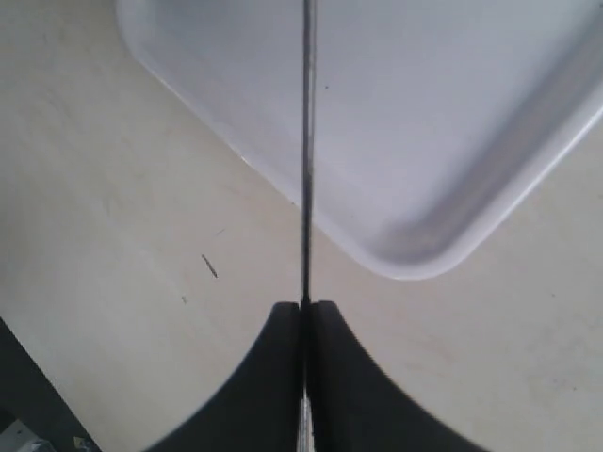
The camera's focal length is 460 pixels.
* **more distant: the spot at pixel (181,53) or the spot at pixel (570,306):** The spot at pixel (181,53)
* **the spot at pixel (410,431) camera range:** 7 centimetres
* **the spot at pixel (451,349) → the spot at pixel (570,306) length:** 5 centimetres
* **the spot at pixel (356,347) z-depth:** 9 centimetres
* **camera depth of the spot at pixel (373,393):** 8 centimetres
